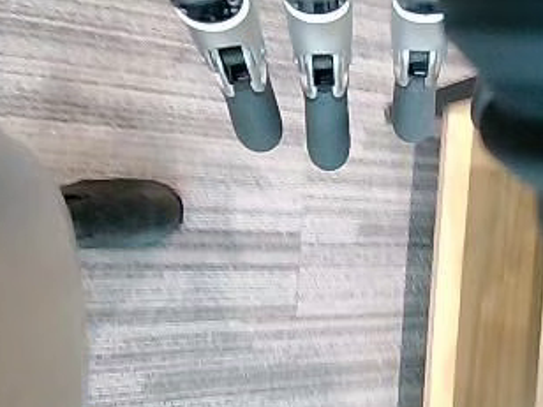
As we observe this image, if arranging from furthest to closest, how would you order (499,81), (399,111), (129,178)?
(129,178)
(399,111)
(499,81)

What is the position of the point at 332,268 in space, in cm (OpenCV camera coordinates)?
(7.2, 7.5, 61.0)

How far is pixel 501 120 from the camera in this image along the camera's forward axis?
6.0 centimetres

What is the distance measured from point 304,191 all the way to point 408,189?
0.440ft

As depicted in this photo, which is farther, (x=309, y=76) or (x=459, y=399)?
(x=459, y=399)

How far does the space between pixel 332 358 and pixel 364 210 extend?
0.179 metres

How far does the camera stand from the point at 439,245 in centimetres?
54.7

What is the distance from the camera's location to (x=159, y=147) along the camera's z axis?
0.553m

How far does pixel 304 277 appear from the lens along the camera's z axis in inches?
23.64

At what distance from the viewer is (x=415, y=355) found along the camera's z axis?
64.4 cm

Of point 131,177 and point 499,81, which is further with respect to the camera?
point 131,177

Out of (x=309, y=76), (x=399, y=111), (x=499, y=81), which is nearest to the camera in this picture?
(x=499, y=81)

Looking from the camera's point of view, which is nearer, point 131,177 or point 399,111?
point 399,111

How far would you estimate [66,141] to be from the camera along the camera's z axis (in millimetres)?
533

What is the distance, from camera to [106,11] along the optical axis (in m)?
0.537

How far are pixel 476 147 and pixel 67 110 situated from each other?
0.401 meters

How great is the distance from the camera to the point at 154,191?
530mm

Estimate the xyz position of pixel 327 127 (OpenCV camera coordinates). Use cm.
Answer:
(1.7, -2.2, 15.7)

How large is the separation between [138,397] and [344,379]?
0.753 ft

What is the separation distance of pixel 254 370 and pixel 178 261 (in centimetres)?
14.9

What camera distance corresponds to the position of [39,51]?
0.524m

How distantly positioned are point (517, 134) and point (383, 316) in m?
0.599

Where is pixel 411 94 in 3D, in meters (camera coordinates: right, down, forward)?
(0.043, -0.034, 0.159)
